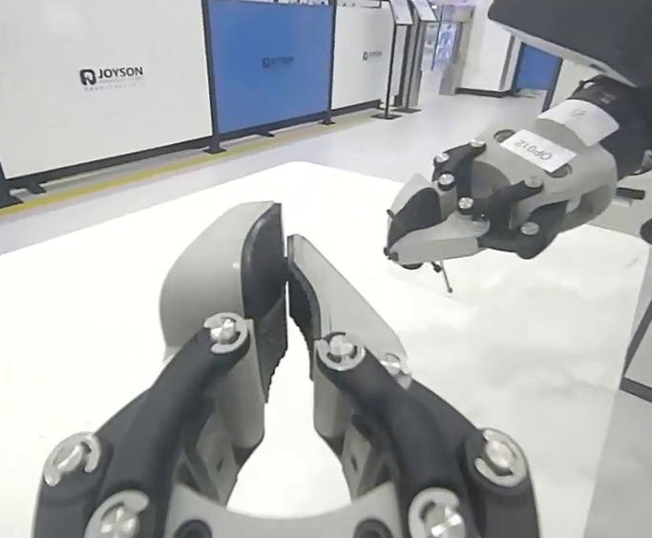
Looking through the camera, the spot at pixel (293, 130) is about 11.5 ft away.
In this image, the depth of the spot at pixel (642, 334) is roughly 4.2 ft.
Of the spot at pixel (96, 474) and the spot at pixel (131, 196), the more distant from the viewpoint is the spot at pixel (131, 196).
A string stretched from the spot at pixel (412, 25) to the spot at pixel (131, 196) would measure 9.8 ft.
